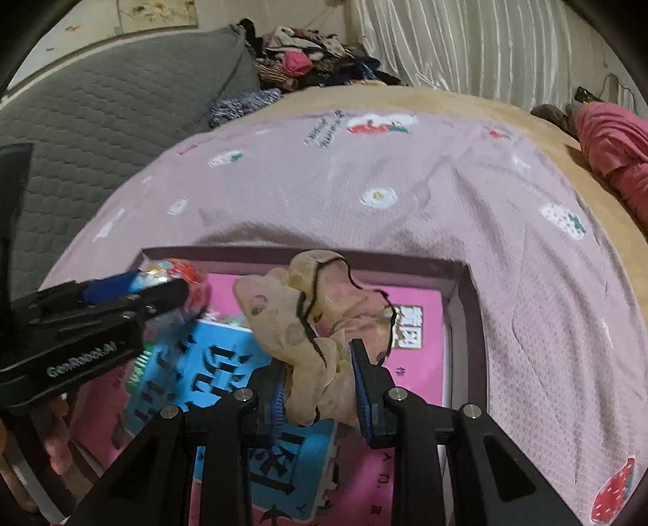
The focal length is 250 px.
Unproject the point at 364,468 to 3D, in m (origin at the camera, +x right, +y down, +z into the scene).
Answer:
(0.023, 0.099, 0.105)

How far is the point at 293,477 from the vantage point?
0.349ft

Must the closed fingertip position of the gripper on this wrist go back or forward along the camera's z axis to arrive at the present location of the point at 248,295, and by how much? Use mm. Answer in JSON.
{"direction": "back", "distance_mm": 18}

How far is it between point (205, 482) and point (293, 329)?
0.068m

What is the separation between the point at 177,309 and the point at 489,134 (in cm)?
58.4

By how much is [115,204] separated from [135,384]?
1.551ft

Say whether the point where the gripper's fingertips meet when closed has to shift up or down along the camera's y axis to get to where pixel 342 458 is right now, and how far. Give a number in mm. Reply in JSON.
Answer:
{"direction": "down", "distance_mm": 59}

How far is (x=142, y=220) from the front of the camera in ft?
1.028

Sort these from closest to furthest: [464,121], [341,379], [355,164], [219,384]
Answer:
1. [341,379]
2. [219,384]
3. [355,164]
4. [464,121]

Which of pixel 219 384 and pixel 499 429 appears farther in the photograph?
pixel 219 384

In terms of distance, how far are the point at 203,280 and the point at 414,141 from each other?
1.166ft

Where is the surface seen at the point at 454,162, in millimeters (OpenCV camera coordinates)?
(172, -156, 262)

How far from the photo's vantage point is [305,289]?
11.4cm

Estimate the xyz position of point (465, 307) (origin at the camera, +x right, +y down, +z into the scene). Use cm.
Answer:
(9.0, 1.5, 13.6)

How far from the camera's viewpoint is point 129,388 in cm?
15.1

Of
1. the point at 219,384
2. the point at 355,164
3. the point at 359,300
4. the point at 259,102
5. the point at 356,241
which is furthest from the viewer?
the point at 259,102

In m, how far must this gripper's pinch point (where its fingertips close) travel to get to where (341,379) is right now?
0.033

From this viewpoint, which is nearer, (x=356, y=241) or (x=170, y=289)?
(x=170, y=289)

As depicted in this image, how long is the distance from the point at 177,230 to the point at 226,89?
1.076m

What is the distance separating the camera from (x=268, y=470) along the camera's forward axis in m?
0.110

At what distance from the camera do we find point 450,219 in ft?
0.649

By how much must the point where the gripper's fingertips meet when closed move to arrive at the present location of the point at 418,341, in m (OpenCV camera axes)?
(0.059, 0.000, 0.014)

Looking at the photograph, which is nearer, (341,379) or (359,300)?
(341,379)

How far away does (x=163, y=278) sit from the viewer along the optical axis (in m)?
0.151

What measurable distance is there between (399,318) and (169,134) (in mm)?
954

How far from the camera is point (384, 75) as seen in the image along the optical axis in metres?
1.273

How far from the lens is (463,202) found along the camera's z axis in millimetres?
209
